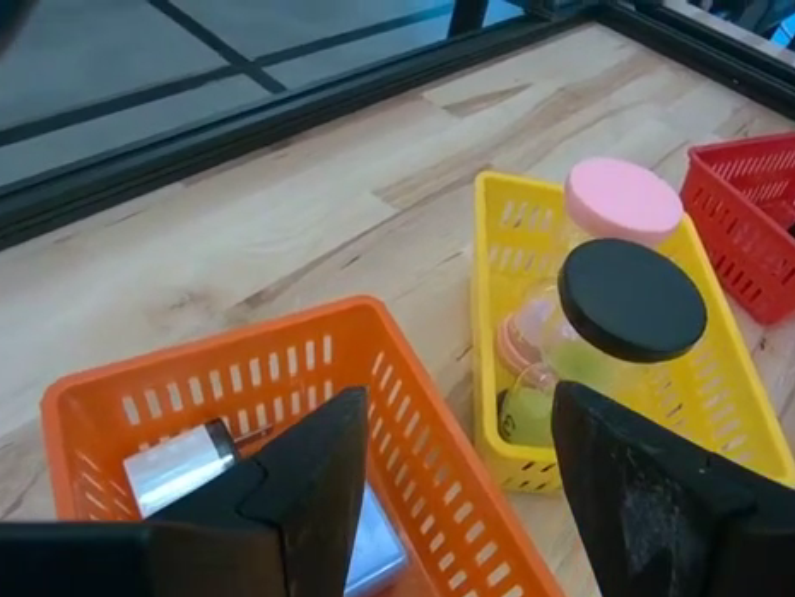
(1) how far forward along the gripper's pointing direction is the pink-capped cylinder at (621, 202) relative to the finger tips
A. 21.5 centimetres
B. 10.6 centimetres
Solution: B
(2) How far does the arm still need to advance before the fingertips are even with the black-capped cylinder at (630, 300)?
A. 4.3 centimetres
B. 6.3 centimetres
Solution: B
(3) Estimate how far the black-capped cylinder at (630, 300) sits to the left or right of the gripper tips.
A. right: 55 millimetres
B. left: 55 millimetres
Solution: A
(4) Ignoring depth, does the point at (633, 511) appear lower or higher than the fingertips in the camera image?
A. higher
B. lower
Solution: B
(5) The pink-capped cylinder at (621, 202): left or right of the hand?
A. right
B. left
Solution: A
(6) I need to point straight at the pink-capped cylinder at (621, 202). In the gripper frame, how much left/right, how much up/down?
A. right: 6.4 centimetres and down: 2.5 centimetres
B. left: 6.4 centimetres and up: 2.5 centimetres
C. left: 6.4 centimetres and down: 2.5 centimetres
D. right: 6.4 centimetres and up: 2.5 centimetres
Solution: D
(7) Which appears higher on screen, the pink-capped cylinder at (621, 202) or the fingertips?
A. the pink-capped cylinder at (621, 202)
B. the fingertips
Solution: A
